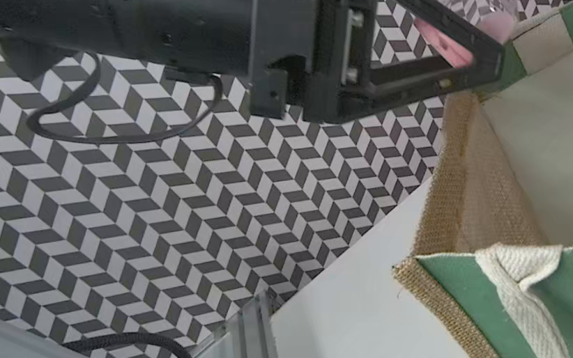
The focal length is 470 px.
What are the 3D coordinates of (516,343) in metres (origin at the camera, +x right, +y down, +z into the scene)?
(0.113, 0.078, 0.215)

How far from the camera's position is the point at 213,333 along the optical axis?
749mm

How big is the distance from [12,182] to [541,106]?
0.60 m

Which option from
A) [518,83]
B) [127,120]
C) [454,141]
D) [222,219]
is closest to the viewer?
[454,141]

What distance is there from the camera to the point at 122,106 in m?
0.65

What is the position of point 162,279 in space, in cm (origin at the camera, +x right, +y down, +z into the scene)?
(-15.5, 12.9, 74.1)

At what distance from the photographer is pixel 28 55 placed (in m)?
0.24

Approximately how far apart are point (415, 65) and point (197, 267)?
587 millimetres

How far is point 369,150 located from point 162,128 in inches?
11.04

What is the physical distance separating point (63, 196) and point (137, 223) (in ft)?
0.28

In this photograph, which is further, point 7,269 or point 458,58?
point 7,269

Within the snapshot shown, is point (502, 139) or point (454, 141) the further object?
point (502, 139)

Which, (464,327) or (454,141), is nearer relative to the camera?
(464,327)

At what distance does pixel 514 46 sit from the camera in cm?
29.8

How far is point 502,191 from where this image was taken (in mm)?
303

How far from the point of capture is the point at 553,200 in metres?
0.34

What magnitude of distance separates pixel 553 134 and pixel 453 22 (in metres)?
0.18

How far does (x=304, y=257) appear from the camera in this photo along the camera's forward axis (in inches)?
30.10

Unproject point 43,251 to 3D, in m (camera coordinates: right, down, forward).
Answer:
(-0.277, 0.080, 0.700)

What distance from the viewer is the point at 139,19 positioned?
0.684ft

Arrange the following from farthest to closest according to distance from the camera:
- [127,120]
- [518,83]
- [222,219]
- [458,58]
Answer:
[222,219] → [127,120] → [518,83] → [458,58]

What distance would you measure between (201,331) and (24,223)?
0.26 m

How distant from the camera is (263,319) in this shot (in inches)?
27.01
